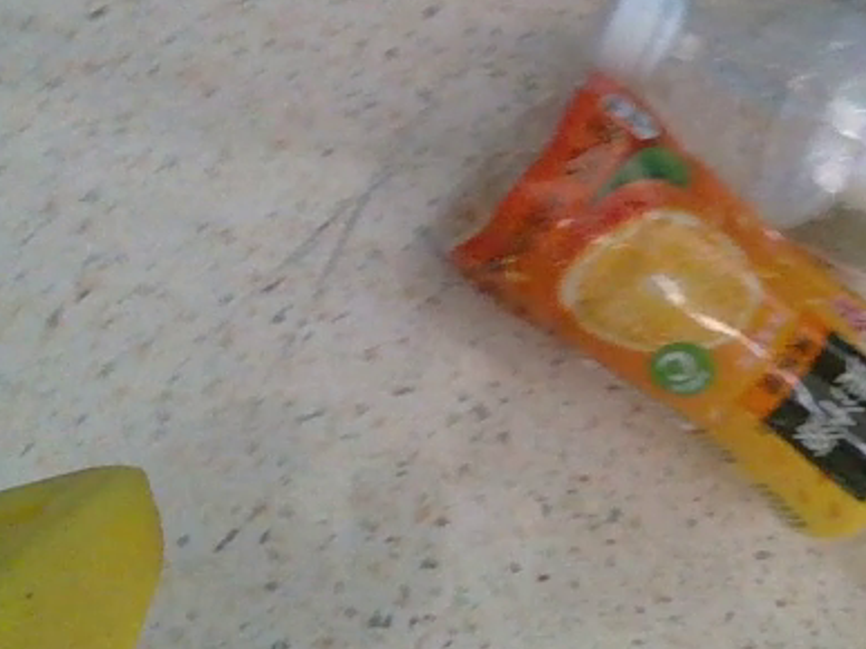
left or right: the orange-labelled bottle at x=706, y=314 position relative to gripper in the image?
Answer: Right.
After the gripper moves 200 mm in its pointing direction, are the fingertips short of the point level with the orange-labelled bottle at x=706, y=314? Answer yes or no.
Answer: No.
